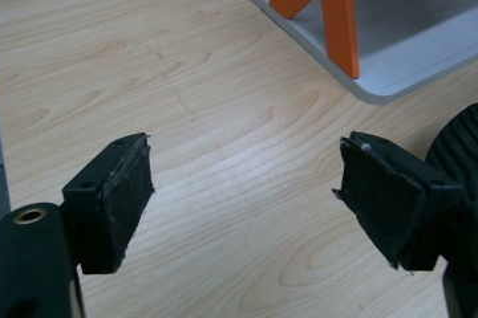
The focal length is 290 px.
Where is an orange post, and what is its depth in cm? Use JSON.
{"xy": [340, 32], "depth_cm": 25.5}
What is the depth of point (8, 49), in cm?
30.5
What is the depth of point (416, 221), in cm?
7.4
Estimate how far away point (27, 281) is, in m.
0.053
